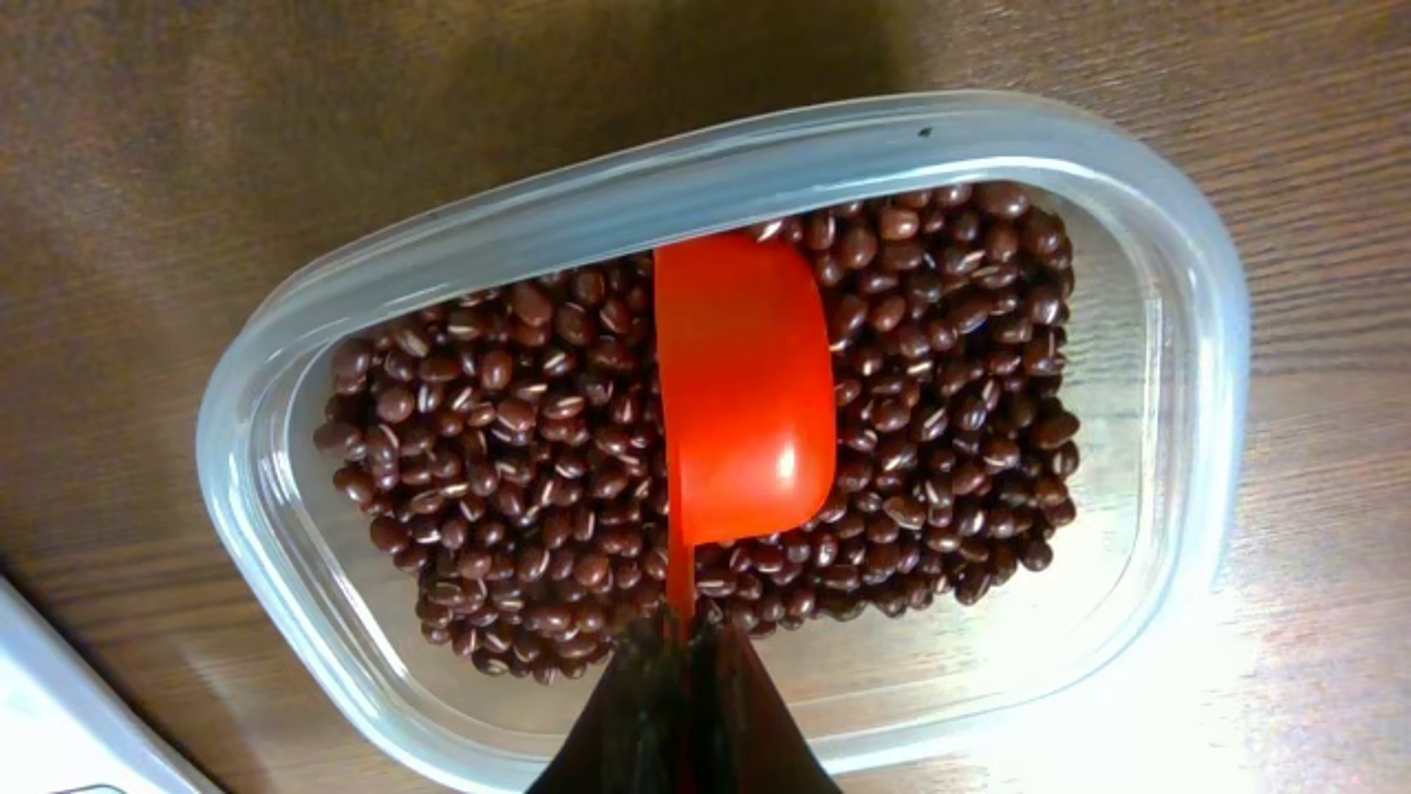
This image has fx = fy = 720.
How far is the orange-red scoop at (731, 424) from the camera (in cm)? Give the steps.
Physical size ≈ 2.8 cm
Endpoints: (667, 428), (835, 420)
Apparent size = √((835 - 667)² + (428 - 420)²) = 168 px
Depth = focal length × physical size / apparent size = 720 × 2.8 / 168 = 12.0 cm
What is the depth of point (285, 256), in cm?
17.1
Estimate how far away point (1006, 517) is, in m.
0.14
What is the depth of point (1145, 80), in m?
0.15
